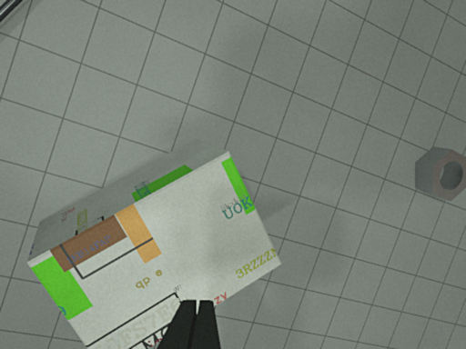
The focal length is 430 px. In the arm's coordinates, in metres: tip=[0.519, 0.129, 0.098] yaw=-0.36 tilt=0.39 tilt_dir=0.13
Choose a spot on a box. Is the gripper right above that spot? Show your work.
Box: at (152, 247)
Going straight down, the gripper lands at: (170, 258)
Gap right in the picture ≈ -0.006 m
Gap up in the picture ≈ 0.005 m
Picture right, in the arm's axes = (cos(yaw), sin(yaw)) = (cos(-0.36), sin(-0.36)) = (0.936, -0.352)
Picture up, in the arm's axes = (-sin(yaw), cos(yaw)) = (0.352, 0.936)
Move = gap right * picture right + gap up * picture up = -0.006 * (0.936, -0.352) + 0.005 * (0.352, 0.936) = (-0.004, 0.007) m
Goal = tip + move = (0.519, 0.129) + (-0.004, 0.007) = (0.515, 0.136) m
Length of the move = sqrt((-0.004)^2 + 0.007^2) = 0.008 m
Lined up (within 0.02 m)? 0.008 < 0.02, so yes
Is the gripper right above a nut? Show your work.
Nut: at (450, 175)
Going straight down, the gripper lands at: (170, 258)
Gap right in the picture ≈ 0.170 m
Gap up in the picture ≈ 0.014 m
Picture right, in the arm's axes = (cos(yaw), sin(yaw)) = (cos(-0.36), sin(-0.36)) = (0.936, -0.352)
Picture up, in the arm's axes = (-sin(yaw), cos(yaw)) = (0.352, 0.936)
Move = gap right * picture right + gap up * picture up = 0.170 * (0.936, -0.352) + 0.014 * (0.352, 0.936) = (0.164, -0.047) m
Goal = tip + move = (0.519, 0.129) + (0.164, -0.047) = (0.683, 0.082) m
Length of the move = sqrt(0.164^2 + (-0.047)^2) = 0.171 m
Lined up (within 0.02 m)? 0.171 >= 0.02, so no
